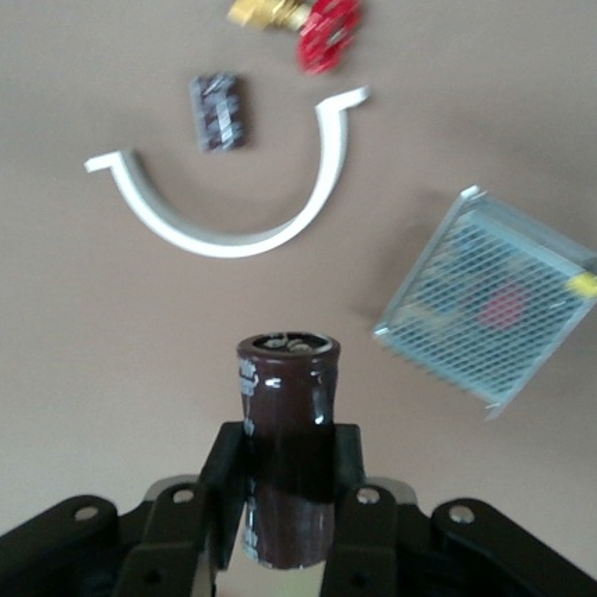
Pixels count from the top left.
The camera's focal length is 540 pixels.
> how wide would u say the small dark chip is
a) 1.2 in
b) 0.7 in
a)
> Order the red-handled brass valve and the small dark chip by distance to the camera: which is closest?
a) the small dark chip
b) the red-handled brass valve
b)
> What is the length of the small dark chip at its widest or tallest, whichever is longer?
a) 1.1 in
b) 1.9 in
b)
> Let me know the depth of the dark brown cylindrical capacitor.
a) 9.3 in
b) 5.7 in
b)
